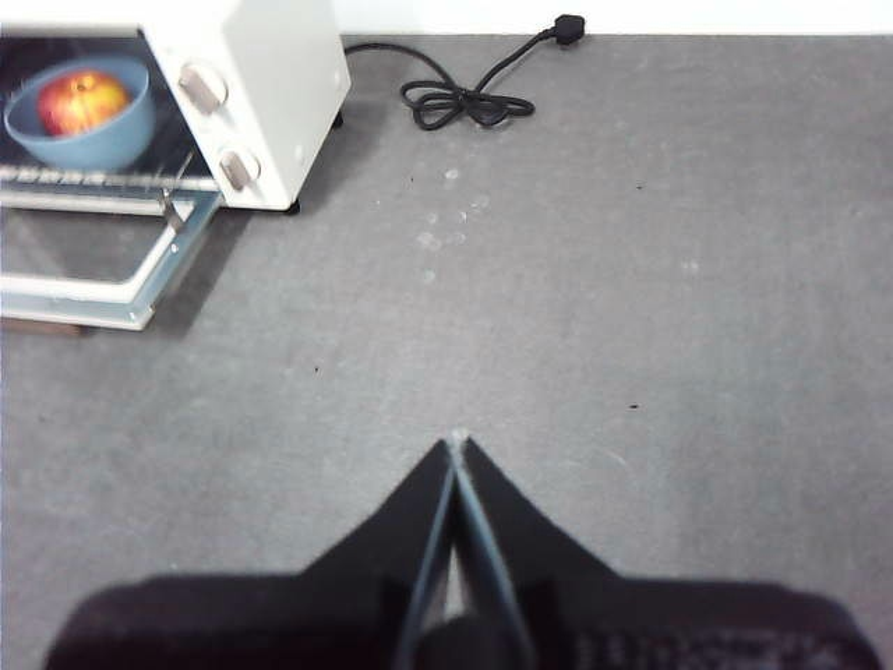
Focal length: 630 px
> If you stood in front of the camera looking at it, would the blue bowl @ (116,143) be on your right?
yes
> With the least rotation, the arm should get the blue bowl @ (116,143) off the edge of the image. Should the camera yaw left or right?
right
